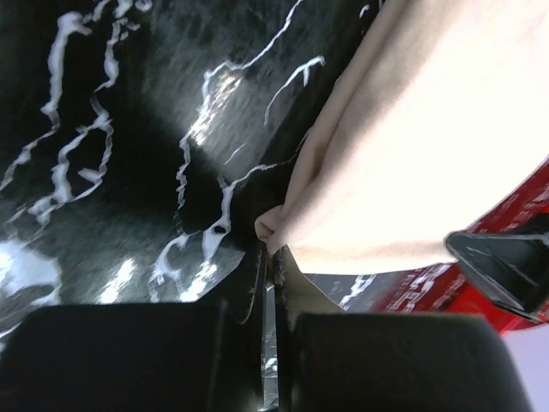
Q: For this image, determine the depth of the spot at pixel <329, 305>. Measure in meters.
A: 0.083
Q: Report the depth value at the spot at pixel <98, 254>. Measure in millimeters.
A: 106
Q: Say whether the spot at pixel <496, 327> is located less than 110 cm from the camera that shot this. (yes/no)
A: yes
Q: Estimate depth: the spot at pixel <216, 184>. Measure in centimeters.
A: 11.6
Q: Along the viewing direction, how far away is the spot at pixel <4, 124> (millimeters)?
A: 72
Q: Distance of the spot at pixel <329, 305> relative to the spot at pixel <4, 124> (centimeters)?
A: 8.5
